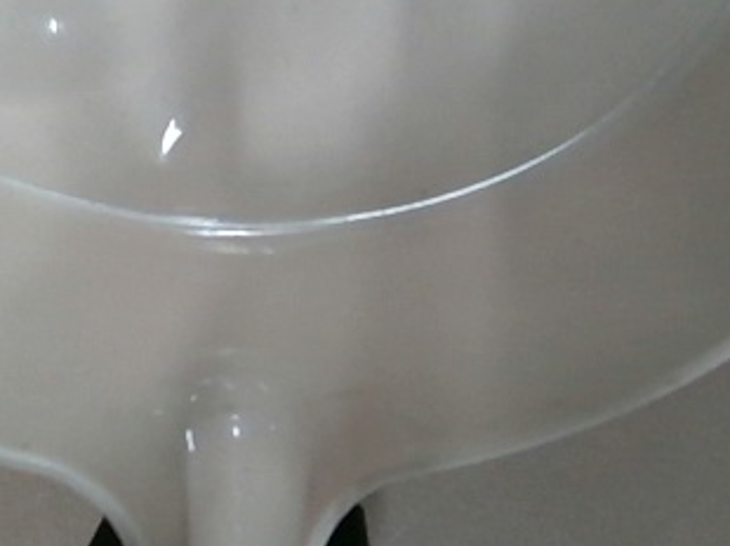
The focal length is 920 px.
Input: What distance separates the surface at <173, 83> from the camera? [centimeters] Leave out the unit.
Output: 17.3
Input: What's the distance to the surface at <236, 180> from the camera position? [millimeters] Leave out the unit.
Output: 182
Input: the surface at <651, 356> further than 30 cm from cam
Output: no
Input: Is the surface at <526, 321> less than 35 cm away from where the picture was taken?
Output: yes
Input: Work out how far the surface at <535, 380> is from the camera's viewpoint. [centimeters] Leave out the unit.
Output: 15.4
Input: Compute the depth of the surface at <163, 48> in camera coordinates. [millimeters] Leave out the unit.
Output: 170
